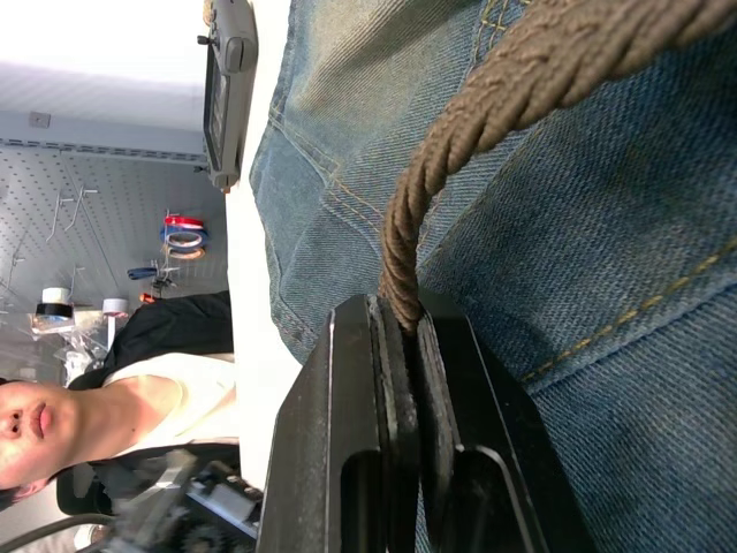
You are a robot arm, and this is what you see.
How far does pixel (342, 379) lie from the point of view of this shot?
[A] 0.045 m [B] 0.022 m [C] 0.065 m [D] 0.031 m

[C] 0.065 m

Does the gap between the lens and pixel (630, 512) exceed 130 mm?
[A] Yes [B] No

[B] No

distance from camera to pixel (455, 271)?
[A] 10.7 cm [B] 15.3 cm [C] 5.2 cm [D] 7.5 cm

[A] 10.7 cm

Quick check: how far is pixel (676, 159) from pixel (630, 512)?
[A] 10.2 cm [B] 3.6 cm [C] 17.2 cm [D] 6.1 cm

[D] 6.1 cm

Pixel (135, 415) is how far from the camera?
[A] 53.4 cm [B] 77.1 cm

[B] 77.1 cm

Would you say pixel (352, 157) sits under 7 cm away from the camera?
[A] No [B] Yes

[A] No

